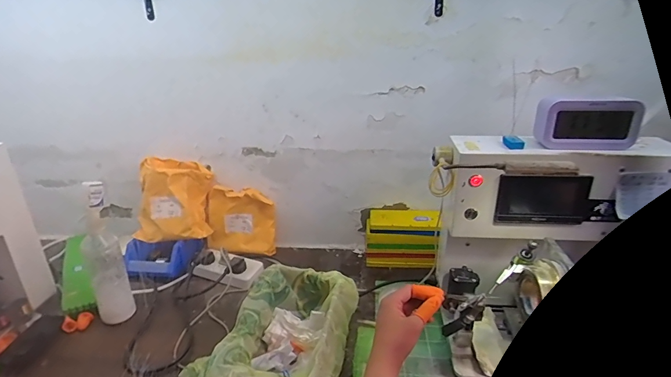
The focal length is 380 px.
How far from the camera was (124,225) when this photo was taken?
101.2 cm

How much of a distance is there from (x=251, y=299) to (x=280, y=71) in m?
0.481

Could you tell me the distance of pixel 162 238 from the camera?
2.862ft

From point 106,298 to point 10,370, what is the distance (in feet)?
0.555

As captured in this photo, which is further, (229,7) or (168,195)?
(168,195)

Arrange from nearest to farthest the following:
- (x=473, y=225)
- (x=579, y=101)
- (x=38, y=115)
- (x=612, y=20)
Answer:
(x=579, y=101) → (x=473, y=225) → (x=612, y=20) → (x=38, y=115)

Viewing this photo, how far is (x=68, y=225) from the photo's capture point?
104.2cm

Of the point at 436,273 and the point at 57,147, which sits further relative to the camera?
the point at 57,147

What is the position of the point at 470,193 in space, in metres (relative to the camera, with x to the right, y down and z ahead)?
(0.219, 0.008, 0.616)

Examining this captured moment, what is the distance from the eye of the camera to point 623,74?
0.752 metres

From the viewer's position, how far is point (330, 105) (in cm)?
84.6

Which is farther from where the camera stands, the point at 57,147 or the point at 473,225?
the point at 57,147

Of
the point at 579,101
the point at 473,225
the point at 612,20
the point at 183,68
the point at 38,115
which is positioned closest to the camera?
the point at 579,101

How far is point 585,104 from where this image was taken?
1.832 feet

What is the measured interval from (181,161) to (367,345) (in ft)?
2.003

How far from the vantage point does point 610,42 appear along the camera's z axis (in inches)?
28.54

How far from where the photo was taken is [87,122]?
0.910 metres

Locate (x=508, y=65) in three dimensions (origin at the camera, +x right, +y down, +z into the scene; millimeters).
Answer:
(346, -247, 760)

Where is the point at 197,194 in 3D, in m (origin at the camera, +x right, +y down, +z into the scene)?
(-0.332, 0.013, 0.912)

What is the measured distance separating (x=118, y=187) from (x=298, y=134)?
0.497 meters

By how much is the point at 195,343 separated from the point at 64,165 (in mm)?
617

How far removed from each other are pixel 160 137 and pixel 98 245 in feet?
1.027

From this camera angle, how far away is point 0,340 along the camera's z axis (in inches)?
26.45
